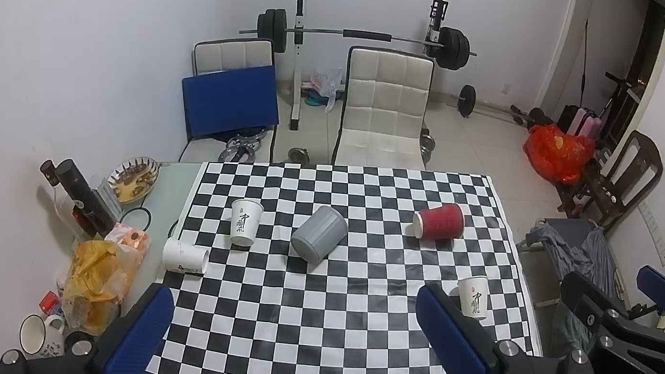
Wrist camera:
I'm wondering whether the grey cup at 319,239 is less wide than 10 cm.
yep
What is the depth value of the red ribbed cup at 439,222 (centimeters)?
61.1 cm
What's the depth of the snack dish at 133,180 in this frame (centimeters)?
77.8 cm
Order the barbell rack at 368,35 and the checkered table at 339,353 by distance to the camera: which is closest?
the checkered table
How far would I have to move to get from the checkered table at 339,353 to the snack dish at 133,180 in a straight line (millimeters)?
709 mm
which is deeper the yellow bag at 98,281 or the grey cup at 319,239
the grey cup
